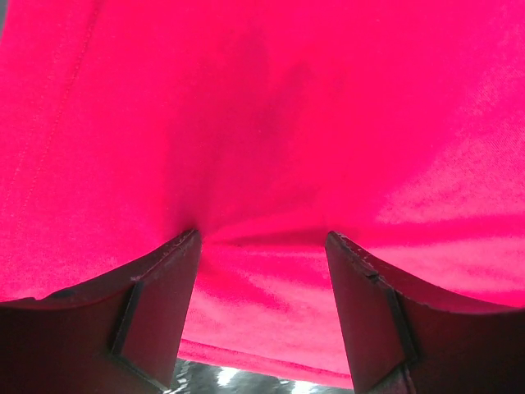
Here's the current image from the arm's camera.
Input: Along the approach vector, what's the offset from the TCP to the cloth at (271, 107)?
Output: I'd say 0.027m.
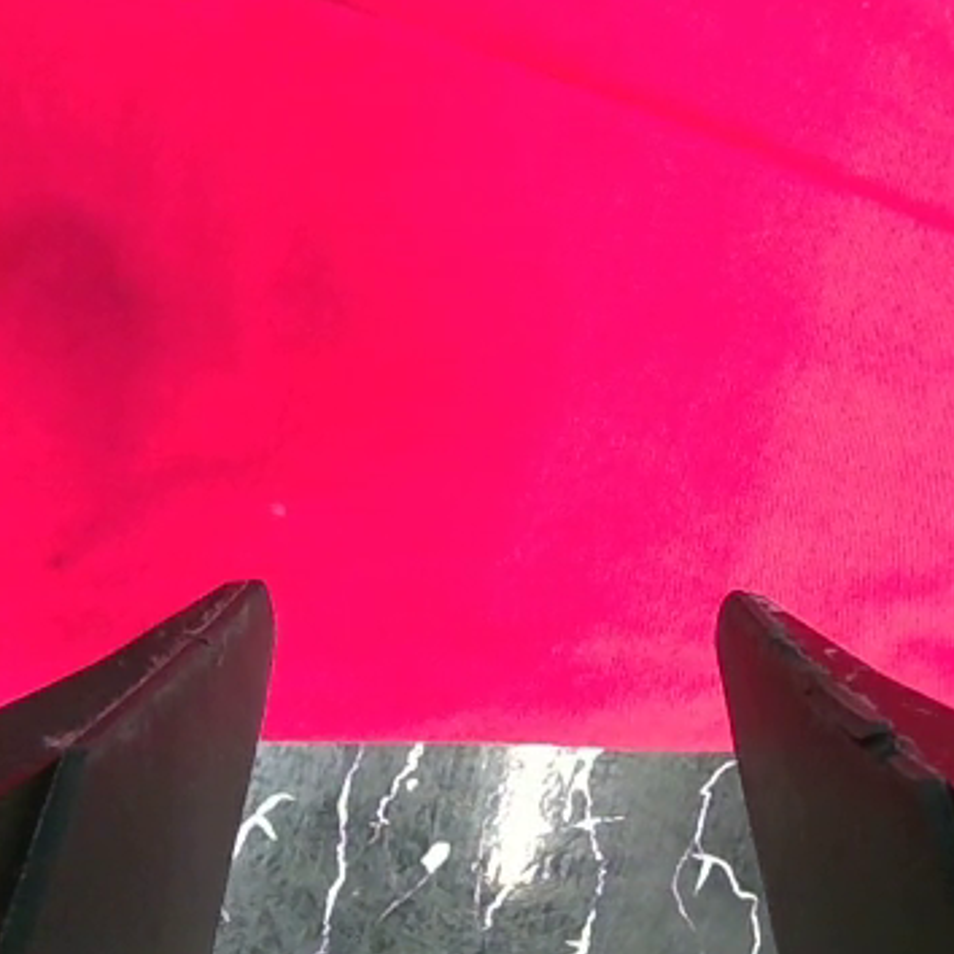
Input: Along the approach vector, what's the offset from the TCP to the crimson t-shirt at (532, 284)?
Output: I'd say 0.068m.
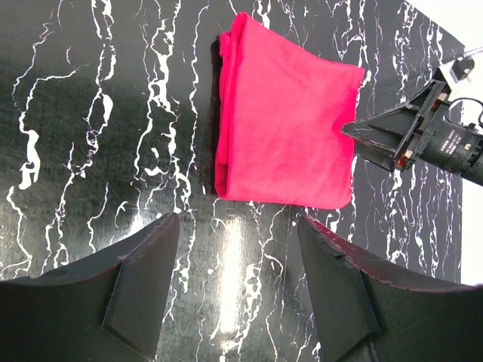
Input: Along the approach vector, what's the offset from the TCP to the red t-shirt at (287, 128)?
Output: I'd say 0.213m.
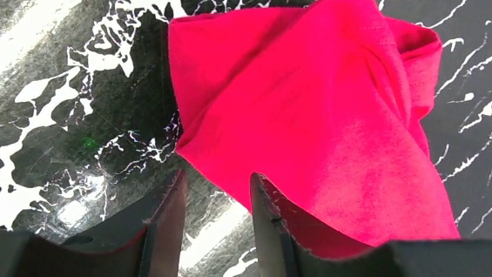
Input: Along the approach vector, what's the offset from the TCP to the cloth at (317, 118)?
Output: I'd say 0.026m.
